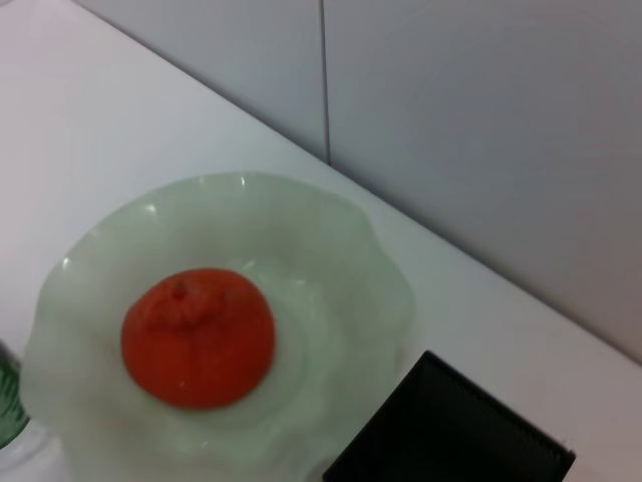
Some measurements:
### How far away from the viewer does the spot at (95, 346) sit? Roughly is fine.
0.37 m

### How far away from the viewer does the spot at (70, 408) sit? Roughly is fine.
0.33 m

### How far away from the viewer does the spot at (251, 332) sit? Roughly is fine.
0.35 m

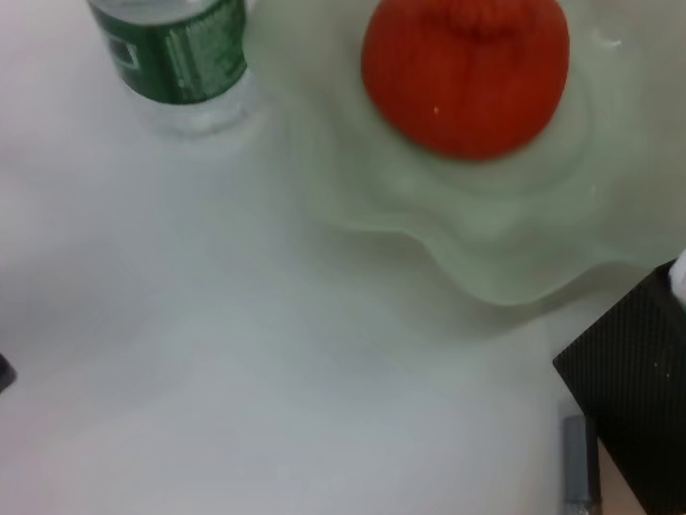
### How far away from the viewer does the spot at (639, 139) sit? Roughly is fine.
0.35 m

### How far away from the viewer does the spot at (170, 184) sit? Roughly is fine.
0.35 m

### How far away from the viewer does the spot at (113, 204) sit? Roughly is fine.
0.35 m

